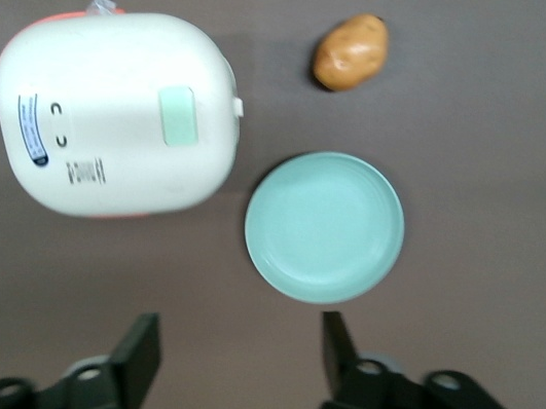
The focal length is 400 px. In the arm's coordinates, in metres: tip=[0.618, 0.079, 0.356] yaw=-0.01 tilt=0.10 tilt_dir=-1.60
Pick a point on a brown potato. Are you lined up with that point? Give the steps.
Brown potato: pixel (352, 52)
Going straight down, the gripper lands at: (262, 161)
Offset right in the picture ≈ 0.100 m
Offset up in the picture ≈ 0.125 m
Picture right, in the arm's axes = (cos(yaw), sin(yaw)) = (cos(-0.01), sin(-0.01)) = (1.000, -0.010)
Picture up, in the arm's axes = (-sin(yaw), cos(yaw)) = (0.010, 1.000)
Move = offset right × picture right + offset up × picture up = 0.100 × (1.000, -0.010) + 0.125 × (0.010, 1.000) = (0.101, 0.124) m
New position = tip + move = (0.618, 0.079) + (0.101, 0.124) = (0.719, 0.203) m
Distance to move = √(0.101² + 0.124²) = 0.160 m
Lined up (within 0.02 m)? 0.160 ≥ 0.02, so no
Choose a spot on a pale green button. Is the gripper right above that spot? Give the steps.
Pale green button: pixel (176, 101)
Going straight down, the gripper lands at: (262, 161)
Offset right in the picture ≈ -0.061 m
Offset up in the picture ≈ 0.080 m
Picture right, in the arm's axes = (cos(yaw), sin(yaw)) = (cos(-0.01), sin(-0.01)) = (1.000, -0.010)
Picture up, in the arm's axes = (-sin(yaw), cos(yaw)) = (0.010, 1.000)
Move = offset right × picture right + offset up × picture up = -0.061 × (1.000, -0.010) + 0.080 × (0.010, 1.000) = (-0.060, 0.081) m
New position = tip + move = (0.618, 0.079) + (-0.060, 0.081) = (0.558, 0.160) m
Distance to move = √((-0.060)² + 0.081²) = 0.101 m
Lined up (within 0.02 m)? 0.101 ≥ 0.02, so no
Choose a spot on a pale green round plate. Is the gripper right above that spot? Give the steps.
Pale green round plate: pixel (324, 216)
Going straight down, the gripper lands at: (262, 161)
Offset right in the picture ≈ 0.078 m
Offset up in the picture ≈ -0.072 m
Picture right, in the arm's axes = (cos(yaw), sin(yaw)) = (cos(-0.01), sin(-0.01)) = (1.000, -0.010)
Picture up, in the arm's axes = (-sin(yaw), cos(yaw)) = (0.010, 1.000)
Move = offset right × picture right + offset up × picture up = 0.078 × (1.000, -0.010) + (-0.072) × (0.010, 1.000) = (0.077, -0.073) m
New position = tip + move = (0.618, 0.079) + (0.077, -0.073) = (0.695, 0.006) m
Distance to move = √(0.077² + (-0.073)²) = 0.106 m
Lined up (within 0.02 m)? 0.106 ≥ 0.02, so no
